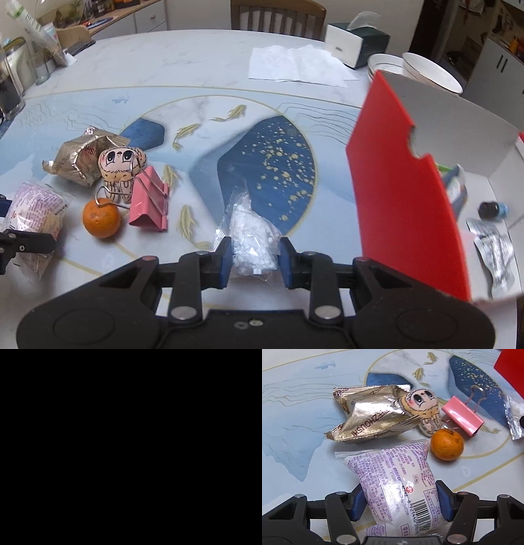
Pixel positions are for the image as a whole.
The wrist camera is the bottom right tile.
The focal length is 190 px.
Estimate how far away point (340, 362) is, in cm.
28.8
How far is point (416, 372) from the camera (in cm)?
29.8
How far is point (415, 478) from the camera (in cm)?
13.0
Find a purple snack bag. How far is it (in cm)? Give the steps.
Position in the image: (396, 485)
Opposite edges: (366, 500), (435, 483)
Size in the image = sqrt((435 - 366)^2 + (500 - 483)^2) = 71 px
Physical size ≈ 5.1 cm
Depth = focal length * physical size / size in the image = 190 * 5.1 / 71 = 13.6 cm
